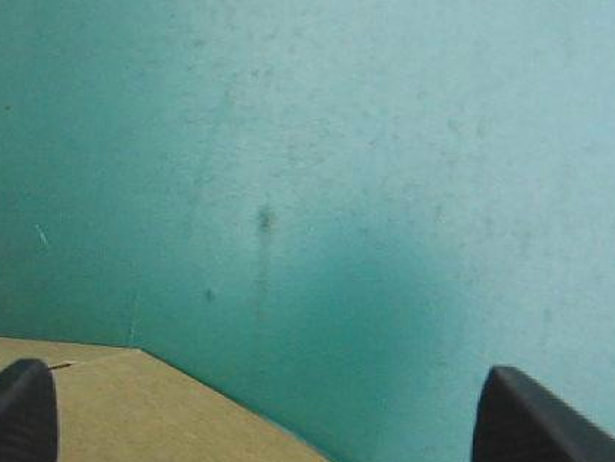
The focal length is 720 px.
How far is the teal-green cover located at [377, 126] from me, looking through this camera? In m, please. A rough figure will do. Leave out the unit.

0.29

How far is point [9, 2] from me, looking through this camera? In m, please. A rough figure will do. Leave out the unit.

0.30

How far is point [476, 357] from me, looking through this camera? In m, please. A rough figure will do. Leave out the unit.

0.29

